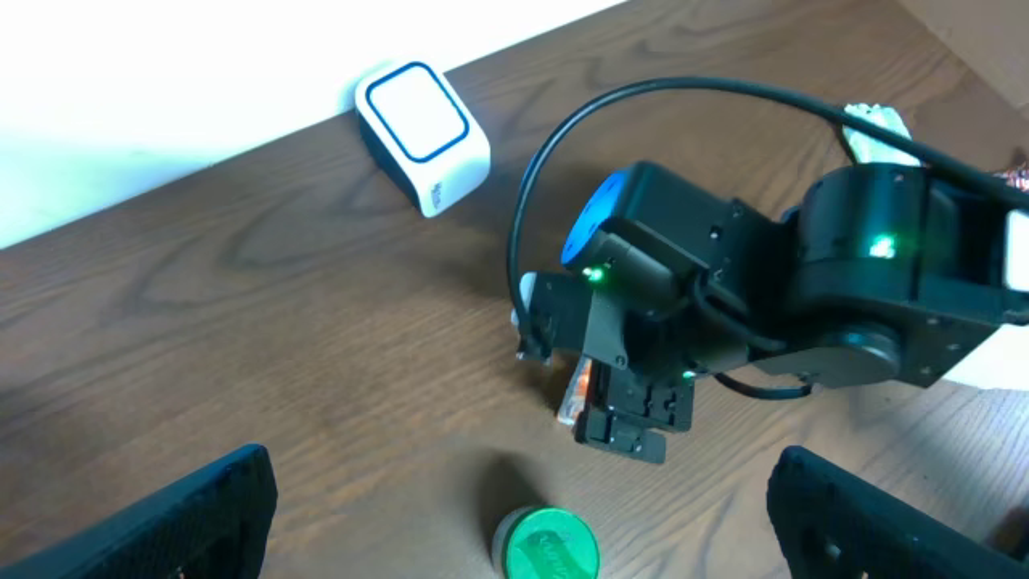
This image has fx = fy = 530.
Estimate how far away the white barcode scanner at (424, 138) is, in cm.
48.1
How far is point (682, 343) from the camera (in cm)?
29.3
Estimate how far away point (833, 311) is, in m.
0.203
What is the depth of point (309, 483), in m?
0.422
